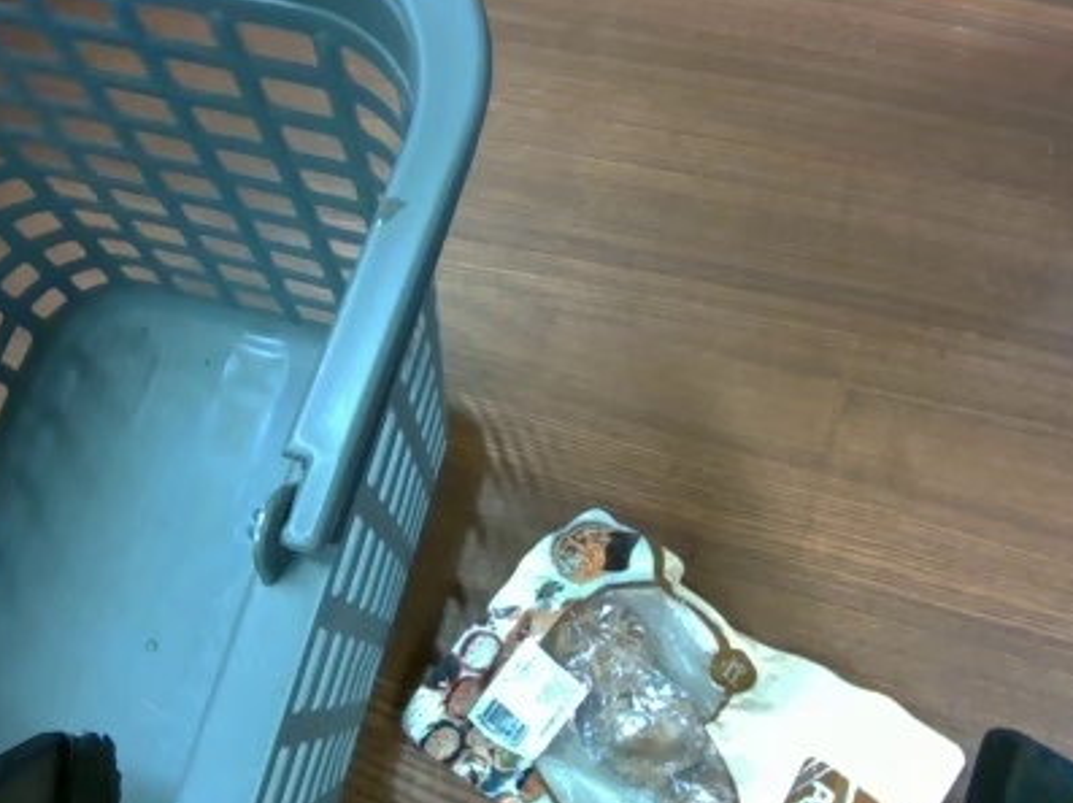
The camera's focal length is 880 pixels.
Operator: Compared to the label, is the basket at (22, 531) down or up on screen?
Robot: up
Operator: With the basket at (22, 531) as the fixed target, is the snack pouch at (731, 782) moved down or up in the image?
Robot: up
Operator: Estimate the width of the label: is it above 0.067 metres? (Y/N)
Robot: N
